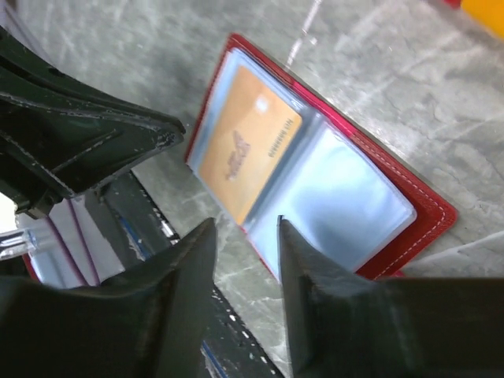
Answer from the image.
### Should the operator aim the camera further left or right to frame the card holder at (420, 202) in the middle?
right

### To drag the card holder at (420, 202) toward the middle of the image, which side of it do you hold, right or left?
left

